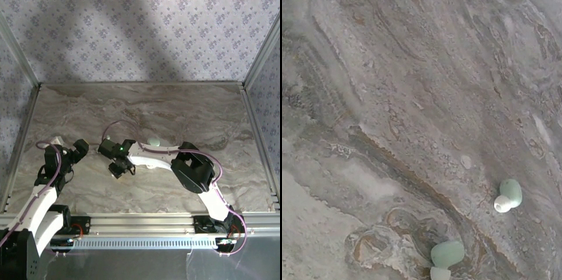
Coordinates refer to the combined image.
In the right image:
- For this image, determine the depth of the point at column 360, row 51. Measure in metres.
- 0.221 m
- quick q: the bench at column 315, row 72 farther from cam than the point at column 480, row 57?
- Nope
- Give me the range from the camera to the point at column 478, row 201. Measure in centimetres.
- 24.5 cm
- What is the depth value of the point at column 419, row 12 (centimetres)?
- 26.8 cm
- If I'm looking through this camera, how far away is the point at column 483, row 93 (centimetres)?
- 28.6 cm
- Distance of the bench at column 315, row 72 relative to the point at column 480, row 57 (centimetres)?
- 15.5 cm
